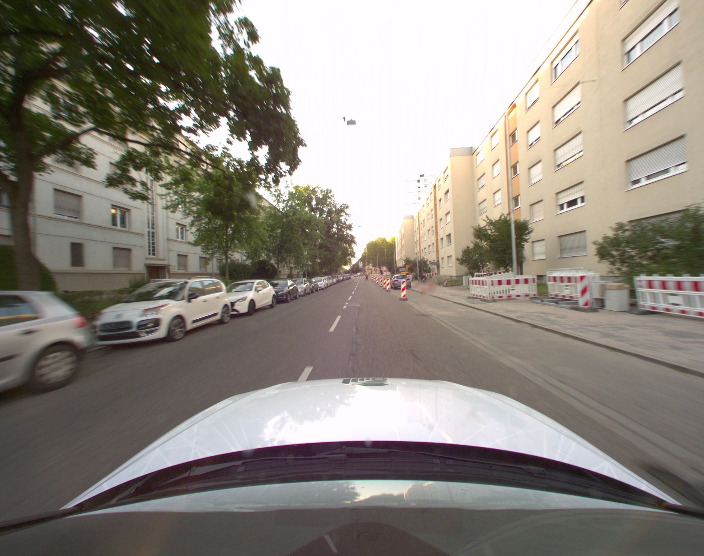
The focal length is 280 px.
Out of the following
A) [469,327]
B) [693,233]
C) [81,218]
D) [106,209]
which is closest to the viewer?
[469,327]

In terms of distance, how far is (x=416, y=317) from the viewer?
31.8ft

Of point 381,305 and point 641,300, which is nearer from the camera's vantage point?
point 641,300

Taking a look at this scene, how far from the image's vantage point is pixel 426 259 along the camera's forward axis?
46751 mm

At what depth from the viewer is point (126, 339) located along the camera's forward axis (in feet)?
21.3

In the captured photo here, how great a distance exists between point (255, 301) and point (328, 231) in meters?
44.5

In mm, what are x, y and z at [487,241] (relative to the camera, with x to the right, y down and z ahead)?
(9119, -2405, 18047)

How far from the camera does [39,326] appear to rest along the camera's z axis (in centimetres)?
400

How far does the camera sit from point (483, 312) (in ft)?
32.8

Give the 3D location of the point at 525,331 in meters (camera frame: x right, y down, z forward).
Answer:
(4.31, 1.32, 6.69)

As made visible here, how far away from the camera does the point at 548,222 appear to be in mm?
18072

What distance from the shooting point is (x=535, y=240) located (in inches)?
782

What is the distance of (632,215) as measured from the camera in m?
12.0

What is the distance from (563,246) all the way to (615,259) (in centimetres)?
697

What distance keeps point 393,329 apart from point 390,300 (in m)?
8.65

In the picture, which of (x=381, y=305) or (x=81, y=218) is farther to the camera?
(x=81, y=218)

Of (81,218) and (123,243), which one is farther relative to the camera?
(123,243)

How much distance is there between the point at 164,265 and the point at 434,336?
2604 centimetres

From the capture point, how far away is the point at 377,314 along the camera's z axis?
10.7 metres

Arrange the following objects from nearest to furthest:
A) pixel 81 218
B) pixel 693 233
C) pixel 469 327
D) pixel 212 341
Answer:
pixel 212 341, pixel 469 327, pixel 693 233, pixel 81 218

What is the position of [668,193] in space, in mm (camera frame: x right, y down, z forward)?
(12543, -3315, 10426)

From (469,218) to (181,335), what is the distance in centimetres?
3183

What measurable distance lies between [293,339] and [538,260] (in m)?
19.9
